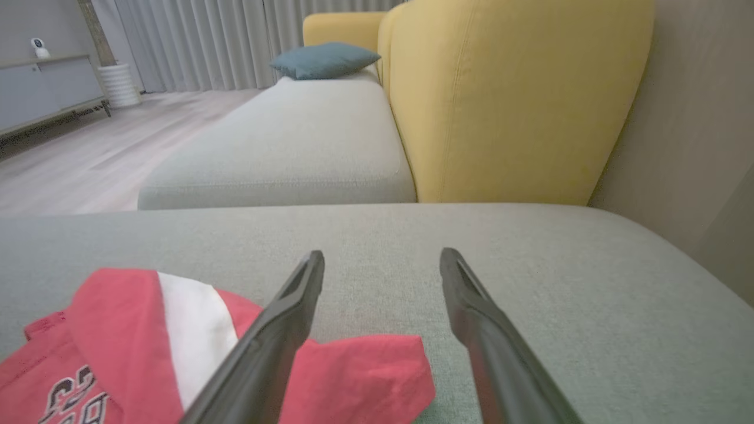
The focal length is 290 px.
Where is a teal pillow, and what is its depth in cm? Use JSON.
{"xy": [328, 60], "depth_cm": 144.6}
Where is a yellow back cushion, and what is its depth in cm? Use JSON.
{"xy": [514, 71], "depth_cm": 39.3}
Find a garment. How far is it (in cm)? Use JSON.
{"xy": [116, 363], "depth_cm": 14.3}
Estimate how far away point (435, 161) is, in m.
0.509
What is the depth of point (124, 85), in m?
2.595
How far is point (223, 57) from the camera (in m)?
3.144
